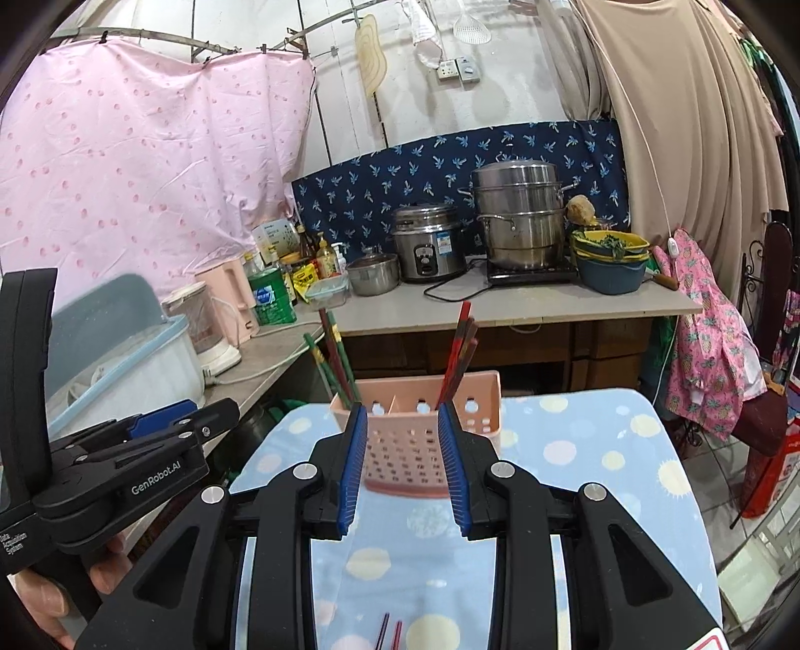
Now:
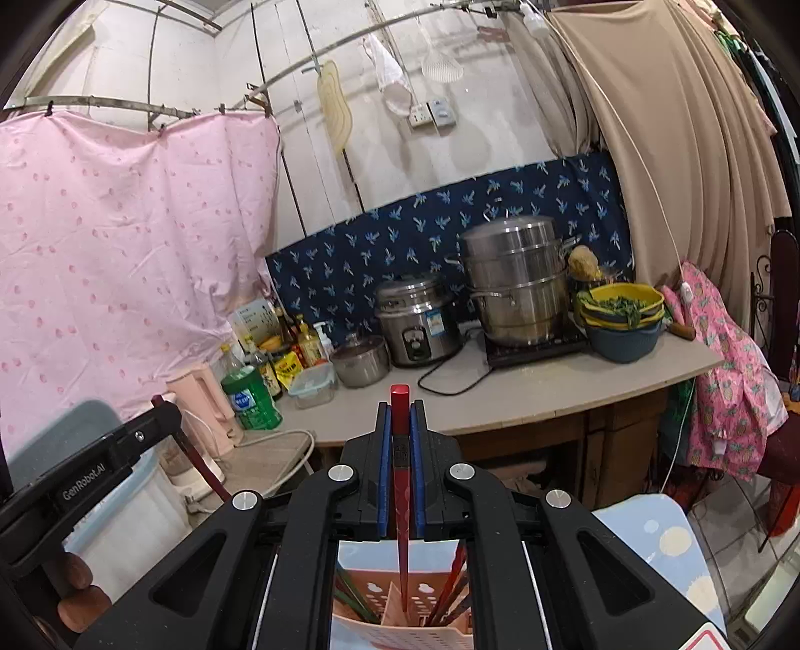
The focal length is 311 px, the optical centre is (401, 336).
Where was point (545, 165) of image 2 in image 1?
[557, 124]
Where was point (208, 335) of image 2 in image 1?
[234, 243]
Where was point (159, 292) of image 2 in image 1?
[196, 199]
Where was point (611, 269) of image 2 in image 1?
[608, 221]
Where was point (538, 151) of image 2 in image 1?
[552, 113]
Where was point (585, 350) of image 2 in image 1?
[575, 281]
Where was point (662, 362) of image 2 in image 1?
[644, 300]
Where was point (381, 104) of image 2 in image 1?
[413, 56]
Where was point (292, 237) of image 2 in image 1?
[318, 166]
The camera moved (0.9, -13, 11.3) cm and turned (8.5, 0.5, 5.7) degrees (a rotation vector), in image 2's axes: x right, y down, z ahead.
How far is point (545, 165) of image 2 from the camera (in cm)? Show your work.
Match in image 1: (557, 124)
Lens distortion: too large to triangulate
Estimated depth: about 89.4 cm
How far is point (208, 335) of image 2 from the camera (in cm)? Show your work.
Match in image 1: (234, 243)
Lens distortion: too large to triangulate
Estimated depth: about 91.2 cm
